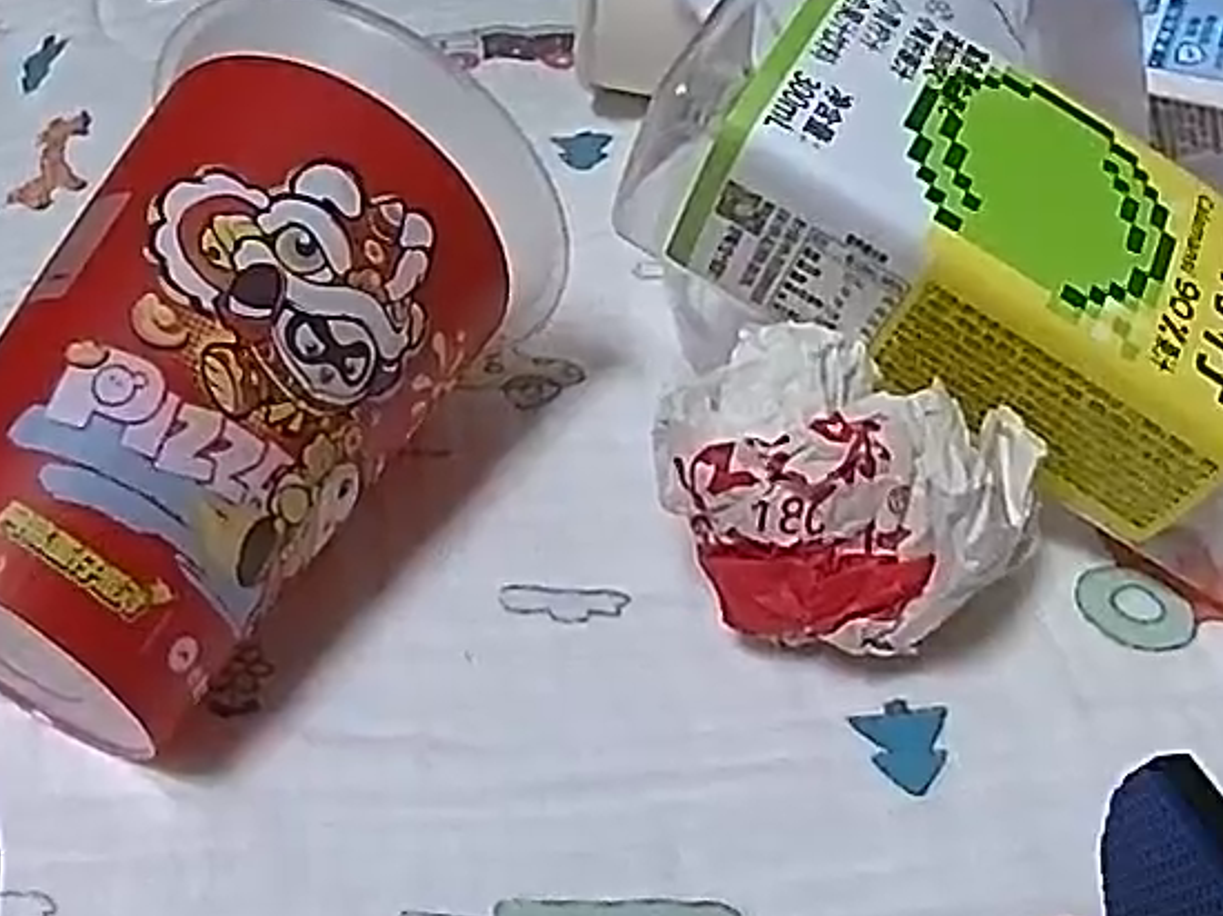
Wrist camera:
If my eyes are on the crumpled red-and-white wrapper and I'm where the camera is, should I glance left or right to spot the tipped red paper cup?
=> Left
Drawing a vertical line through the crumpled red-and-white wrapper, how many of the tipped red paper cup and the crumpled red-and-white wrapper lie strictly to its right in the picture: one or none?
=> None
